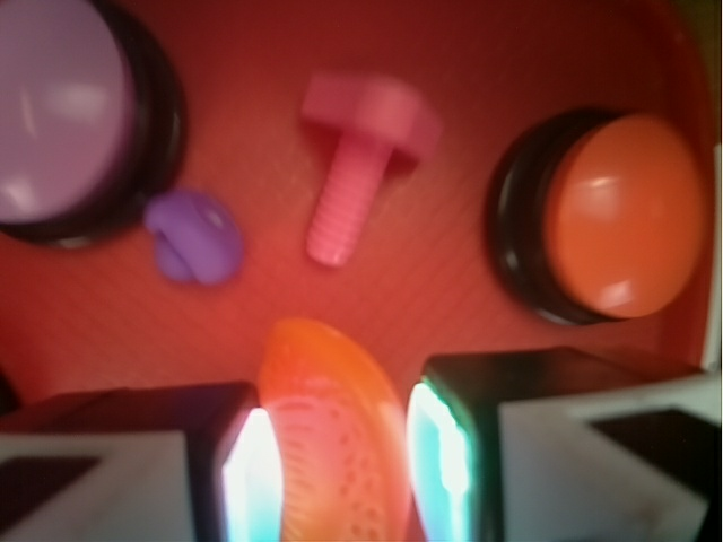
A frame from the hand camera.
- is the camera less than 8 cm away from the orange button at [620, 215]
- Nope.
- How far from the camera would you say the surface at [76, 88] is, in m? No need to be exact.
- Estimated at 0.09 m.
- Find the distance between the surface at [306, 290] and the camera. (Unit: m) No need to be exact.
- I'd estimate 0.14 m.
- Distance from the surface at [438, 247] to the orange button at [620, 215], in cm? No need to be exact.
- Around 6 cm, point to point.
